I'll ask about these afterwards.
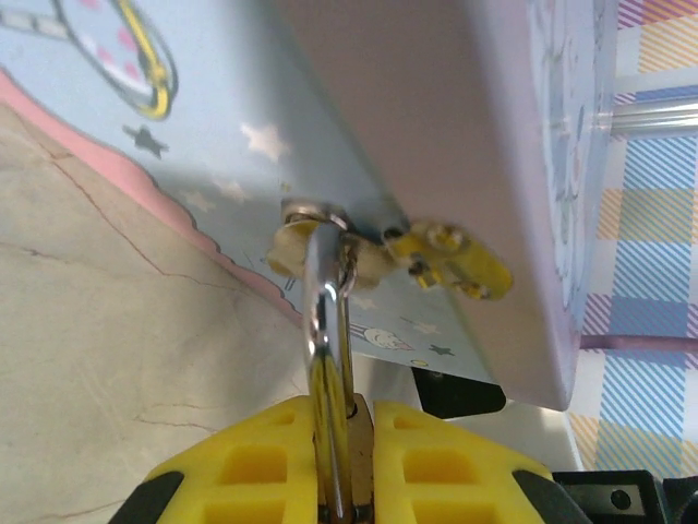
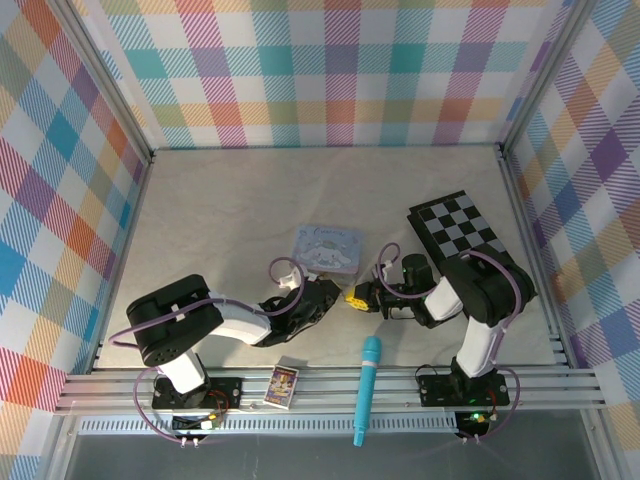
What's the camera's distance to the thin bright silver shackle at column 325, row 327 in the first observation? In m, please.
0.059
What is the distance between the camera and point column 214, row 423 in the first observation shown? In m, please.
0.109
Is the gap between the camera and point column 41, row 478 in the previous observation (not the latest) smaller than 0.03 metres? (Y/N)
N
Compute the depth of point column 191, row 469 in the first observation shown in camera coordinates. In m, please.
0.064
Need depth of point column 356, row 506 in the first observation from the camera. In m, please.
0.068
